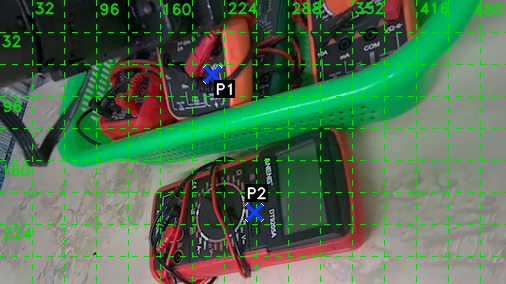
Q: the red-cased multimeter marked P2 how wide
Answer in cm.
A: 9
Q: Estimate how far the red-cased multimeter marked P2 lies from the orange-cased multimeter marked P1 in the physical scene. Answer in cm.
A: 10
